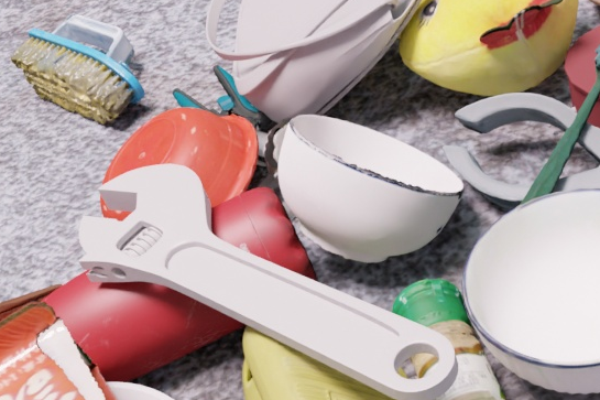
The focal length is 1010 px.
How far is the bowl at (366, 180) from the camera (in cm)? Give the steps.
Opposite edges: (269, 143), (451, 217)
Physical size parallel to the image plane: about 12.0 cm
Apparent size = sqrt((451 - 269)^2 + (217 - 143)^2) = 196 px
Depth = focal length * physical size / apparent size = 1010 * 12.0 / 196 = 61.8 cm
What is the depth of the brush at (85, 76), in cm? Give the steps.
Opposite edges: (11, 57), (133, 56)
Physical size parallel to the image plane: about 10.2 cm
Apparent size = sqrt((133 - 11)^2 + (57 - 56)^2) = 122 px
Depth = focal length * physical size / apparent size = 1010 * 10.2 / 122 = 84.4 cm
